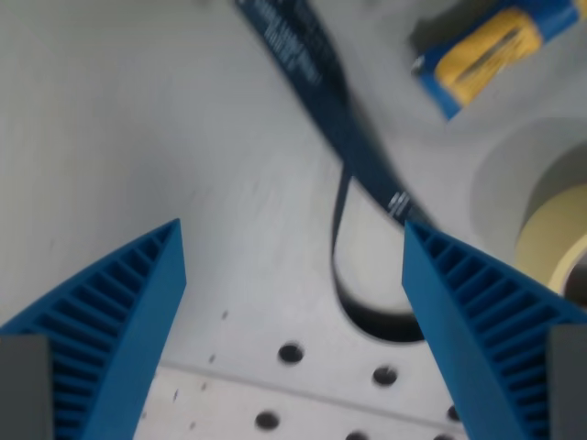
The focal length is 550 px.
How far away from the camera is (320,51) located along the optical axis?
0.979 ft

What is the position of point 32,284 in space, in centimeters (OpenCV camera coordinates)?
(-16.8, 3.8, 35.7)

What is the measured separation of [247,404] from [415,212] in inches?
7.29

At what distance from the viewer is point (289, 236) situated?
1.132 ft

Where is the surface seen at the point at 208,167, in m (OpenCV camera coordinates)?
(-0.052, -0.035, 0.327)

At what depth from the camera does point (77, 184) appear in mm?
330

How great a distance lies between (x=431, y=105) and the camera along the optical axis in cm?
31.6

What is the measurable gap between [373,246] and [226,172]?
103 millimetres

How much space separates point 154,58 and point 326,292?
0.177m

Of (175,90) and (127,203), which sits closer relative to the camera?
(175,90)

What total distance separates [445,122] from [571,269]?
0.123 metres

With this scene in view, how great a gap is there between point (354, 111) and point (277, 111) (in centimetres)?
4.4

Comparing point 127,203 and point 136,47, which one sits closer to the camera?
point 136,47

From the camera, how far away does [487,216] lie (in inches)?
13.53

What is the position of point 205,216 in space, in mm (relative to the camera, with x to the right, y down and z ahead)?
(-56, -6, 339)

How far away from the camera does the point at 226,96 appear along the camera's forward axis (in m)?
0.311

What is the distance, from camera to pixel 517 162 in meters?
0.331

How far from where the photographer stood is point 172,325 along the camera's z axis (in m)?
0.370

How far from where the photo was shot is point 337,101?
0.994ft

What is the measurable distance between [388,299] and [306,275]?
0.057 metres

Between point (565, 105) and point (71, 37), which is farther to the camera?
point (565, 105)
